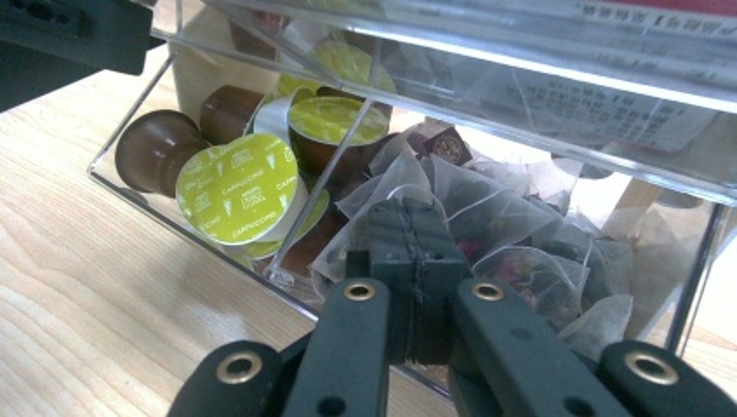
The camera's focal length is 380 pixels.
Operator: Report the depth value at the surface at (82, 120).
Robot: It's roughly 15.3 in from the lens.
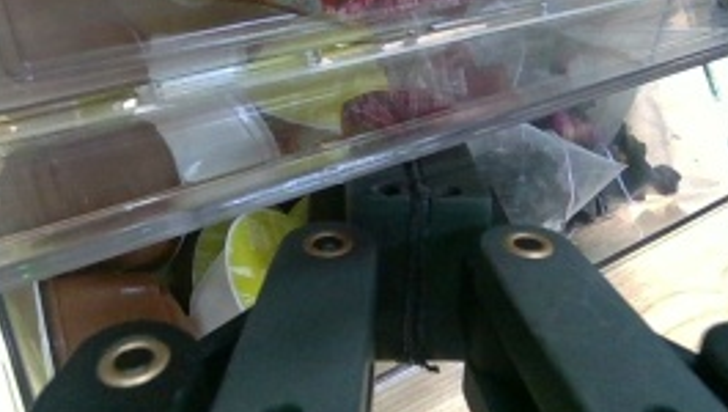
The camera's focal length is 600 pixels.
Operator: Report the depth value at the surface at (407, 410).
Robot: It's roughly 9.4 in from the lens.
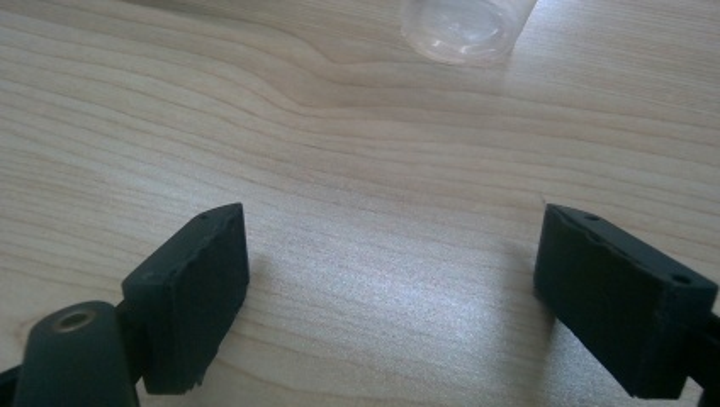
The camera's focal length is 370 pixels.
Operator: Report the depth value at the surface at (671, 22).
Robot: It's roughly 6.1 in from the lens.
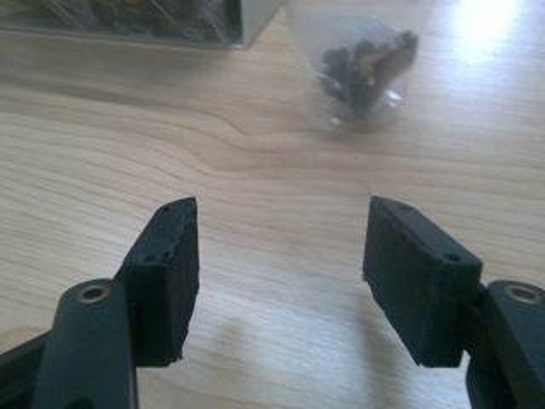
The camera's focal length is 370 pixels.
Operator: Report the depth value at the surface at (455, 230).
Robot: It's roughly 5.3 in from the lens.
